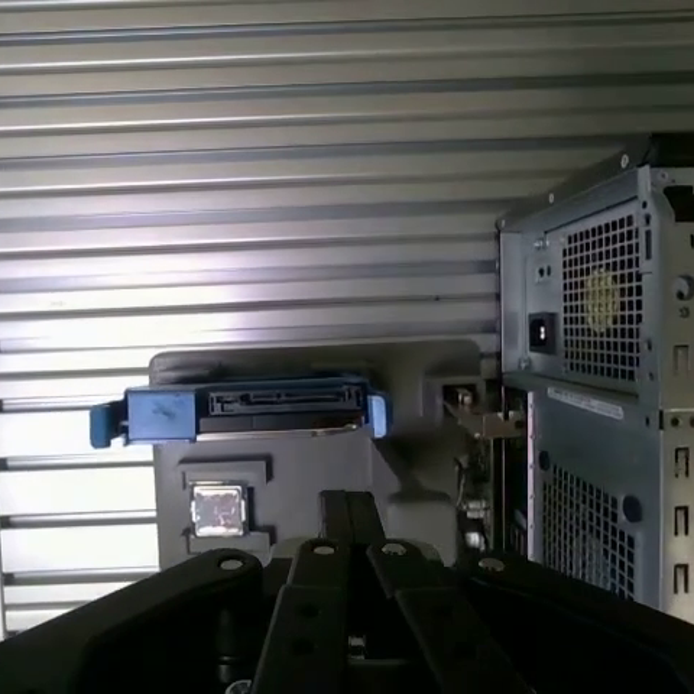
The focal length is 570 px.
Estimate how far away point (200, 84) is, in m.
0.368
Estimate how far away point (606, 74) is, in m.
0.369
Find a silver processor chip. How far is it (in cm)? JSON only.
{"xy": [220, 505], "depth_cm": 36.3}
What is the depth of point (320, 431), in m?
0.228
